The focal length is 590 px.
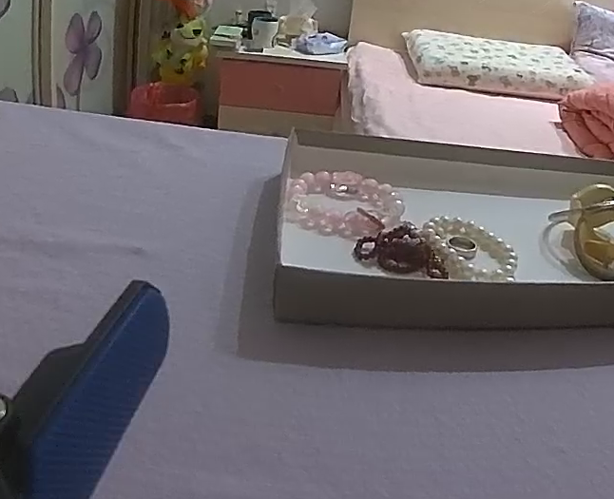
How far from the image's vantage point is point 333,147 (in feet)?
1.574

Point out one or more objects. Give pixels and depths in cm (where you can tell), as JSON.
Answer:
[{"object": "shallow grey tray", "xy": [461, 309], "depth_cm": 31.0}, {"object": "pink bead bracelet", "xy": [333, 201]}, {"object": "dark red bead bracelet", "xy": [399, 250]}, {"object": "white pearl bracelet", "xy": [484, 255]}]

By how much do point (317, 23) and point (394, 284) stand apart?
2148 mm

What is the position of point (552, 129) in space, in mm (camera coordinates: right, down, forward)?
(735, -346, 1613)

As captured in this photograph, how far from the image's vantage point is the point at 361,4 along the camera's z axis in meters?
2.133

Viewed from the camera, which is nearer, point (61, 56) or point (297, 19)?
point (61, 56)

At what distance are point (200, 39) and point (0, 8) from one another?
38.07 inches

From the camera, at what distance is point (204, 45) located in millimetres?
2091

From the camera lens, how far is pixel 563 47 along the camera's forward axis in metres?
2.176

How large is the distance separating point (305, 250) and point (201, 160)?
158 mm

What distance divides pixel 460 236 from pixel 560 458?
207 mm

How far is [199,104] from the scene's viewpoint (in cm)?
210.8

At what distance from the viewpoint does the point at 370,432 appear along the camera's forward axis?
0.254 meters

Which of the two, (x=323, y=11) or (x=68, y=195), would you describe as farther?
(x=323, y=11)

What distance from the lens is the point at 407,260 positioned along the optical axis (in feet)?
1.234

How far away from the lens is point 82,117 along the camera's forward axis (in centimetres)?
53.7

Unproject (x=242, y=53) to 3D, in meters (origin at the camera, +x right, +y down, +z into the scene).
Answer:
(-0.240, -0.680, 1.980)

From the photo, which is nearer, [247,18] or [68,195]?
[68,195]
